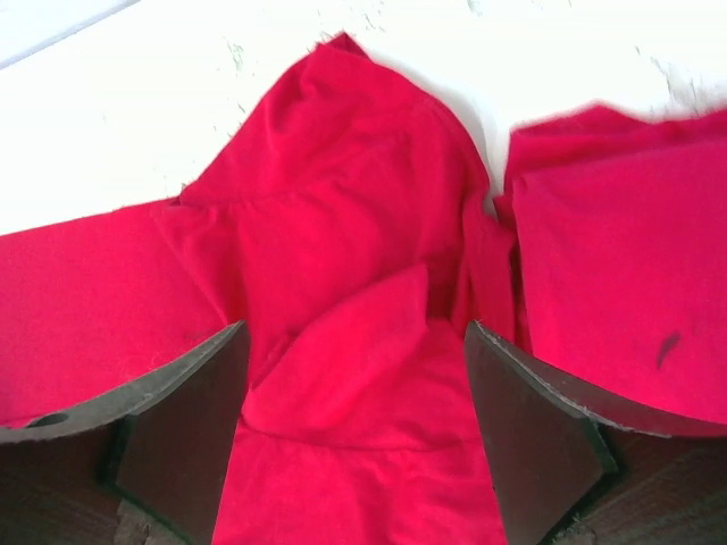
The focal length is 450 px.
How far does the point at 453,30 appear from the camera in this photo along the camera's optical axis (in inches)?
11.52

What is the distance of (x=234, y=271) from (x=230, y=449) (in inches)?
8.78

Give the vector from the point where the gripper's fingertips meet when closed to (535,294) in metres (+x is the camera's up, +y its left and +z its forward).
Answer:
(0.010, -0.094, 0.086)

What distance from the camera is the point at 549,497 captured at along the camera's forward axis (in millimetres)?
84

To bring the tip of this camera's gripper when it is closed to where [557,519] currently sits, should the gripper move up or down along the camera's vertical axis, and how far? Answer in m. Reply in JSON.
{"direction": "down", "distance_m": 0.024}

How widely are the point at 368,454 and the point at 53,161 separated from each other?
0.400 metres

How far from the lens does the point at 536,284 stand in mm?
234

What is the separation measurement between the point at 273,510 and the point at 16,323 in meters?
0.325

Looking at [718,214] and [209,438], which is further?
[718,214]

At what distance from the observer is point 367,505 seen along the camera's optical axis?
297 mm

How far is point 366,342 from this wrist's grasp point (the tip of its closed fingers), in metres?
0.140

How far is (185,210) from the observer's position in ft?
1.111

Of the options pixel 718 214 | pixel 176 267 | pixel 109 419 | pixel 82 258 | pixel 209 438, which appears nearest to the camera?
pixel 109 419

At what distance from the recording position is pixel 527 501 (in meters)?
0.095

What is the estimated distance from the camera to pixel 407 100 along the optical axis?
0.945 feet

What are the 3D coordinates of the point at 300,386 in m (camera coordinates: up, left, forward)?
(-0.079, 0.042, 0.309)

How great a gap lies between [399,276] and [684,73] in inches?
7.77

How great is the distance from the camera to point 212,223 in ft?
1.103

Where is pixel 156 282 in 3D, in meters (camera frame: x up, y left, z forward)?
(-0.007, 0.173, 0.373)

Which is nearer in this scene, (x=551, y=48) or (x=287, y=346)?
(x=551, y=48)

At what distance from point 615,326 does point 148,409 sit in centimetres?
22.4

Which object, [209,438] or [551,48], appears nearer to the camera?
[209,438]

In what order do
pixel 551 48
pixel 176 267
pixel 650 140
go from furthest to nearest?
pixel 176 267 → pixel 551 48 → pixel 650 140

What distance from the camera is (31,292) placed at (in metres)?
0.430

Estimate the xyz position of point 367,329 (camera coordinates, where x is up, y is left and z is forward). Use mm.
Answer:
(-36, -4, 283)

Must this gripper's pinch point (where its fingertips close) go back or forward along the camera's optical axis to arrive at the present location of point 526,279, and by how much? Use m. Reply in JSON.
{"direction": "forward", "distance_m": 0.088}

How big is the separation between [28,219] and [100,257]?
109 mm
